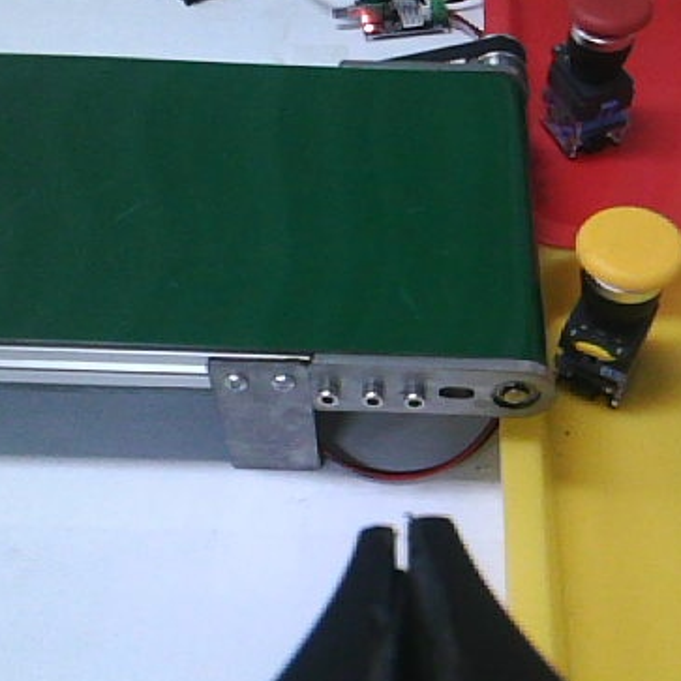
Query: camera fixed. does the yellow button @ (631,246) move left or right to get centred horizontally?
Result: left
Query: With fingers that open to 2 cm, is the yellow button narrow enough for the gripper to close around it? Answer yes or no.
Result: no
